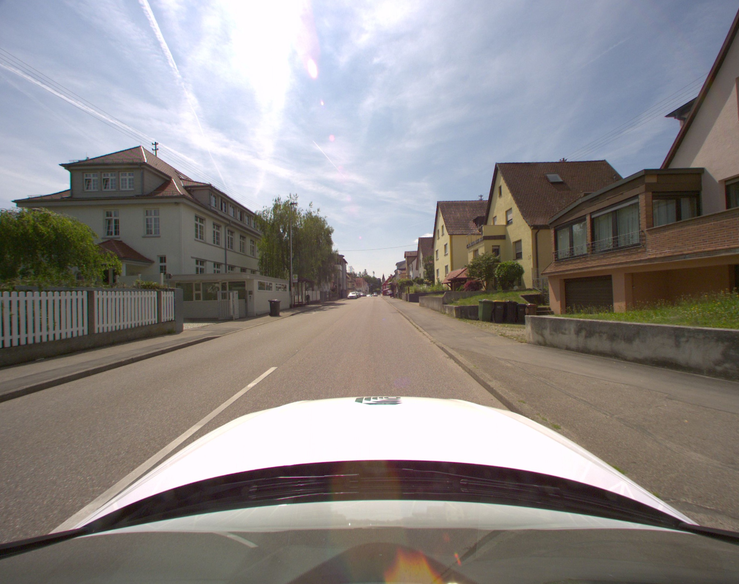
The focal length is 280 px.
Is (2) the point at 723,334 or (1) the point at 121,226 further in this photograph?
(1) the point at 121,226

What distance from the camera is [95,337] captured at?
812cm

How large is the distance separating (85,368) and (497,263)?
21.7 meters

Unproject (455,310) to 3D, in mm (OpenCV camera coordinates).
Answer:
(4207, 910, 13517)

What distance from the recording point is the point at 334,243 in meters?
39.9

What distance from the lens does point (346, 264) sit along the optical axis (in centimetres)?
7724

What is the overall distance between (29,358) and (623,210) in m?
18.1

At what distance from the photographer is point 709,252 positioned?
723 cm

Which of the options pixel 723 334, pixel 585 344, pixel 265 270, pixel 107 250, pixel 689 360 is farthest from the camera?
pixel 265 270

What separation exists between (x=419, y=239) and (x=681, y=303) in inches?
1987

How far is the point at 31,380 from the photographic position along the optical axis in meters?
5.15

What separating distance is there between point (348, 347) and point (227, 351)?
10.7 ft

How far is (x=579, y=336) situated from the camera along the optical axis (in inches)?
223

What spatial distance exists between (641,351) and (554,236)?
10552 mm

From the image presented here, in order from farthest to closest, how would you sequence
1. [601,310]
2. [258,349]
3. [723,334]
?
[258,349], [601,310], [723,334]

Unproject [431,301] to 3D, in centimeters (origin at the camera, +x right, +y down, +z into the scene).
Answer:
(433, 65, 1922)

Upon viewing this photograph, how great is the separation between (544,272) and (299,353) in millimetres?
13320

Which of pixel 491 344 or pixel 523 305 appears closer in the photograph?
pixel 491 344

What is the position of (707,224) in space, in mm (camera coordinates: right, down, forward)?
(9105, -1798, 7336)

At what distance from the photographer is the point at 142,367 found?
6357 millimetres

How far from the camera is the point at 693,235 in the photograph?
7662 millimetres

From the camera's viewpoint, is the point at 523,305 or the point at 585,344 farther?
the point at 523,305

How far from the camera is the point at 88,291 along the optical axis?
8.02 metres
